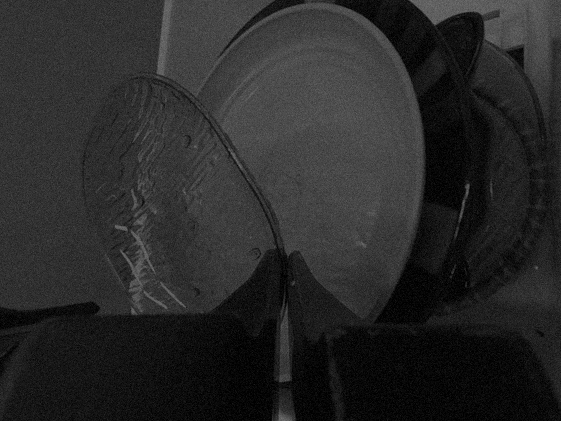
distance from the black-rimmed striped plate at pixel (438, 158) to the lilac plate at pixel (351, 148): 0.047 metres.
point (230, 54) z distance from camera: 0.222 metres.
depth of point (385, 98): 0.152 metres.
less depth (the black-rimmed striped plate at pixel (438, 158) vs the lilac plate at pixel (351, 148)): The black-rimmed striped plate.
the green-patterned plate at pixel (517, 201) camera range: 0.206 metres.
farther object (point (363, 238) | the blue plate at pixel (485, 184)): The blue plate at pixel (485, 184).
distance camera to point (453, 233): 0.126 metres.
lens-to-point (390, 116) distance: 0.150 metres.
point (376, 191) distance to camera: 0.156 metres.
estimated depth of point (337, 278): 0.167 metres.
